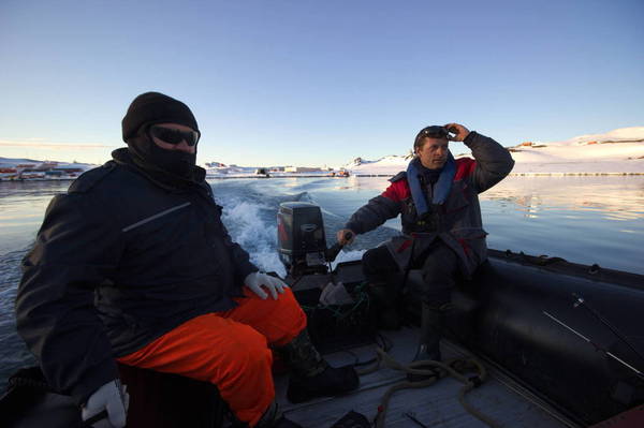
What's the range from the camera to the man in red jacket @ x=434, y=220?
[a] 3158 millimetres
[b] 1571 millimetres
b
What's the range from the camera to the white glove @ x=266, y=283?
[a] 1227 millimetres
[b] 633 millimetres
a
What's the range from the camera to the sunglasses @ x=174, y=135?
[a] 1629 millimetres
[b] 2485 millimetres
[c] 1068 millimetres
c
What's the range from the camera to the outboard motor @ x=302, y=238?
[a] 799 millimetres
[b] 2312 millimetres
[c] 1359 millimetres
b
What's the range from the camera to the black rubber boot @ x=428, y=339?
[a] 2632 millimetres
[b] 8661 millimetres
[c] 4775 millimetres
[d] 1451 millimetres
d
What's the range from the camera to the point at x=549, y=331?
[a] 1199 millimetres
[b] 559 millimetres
a
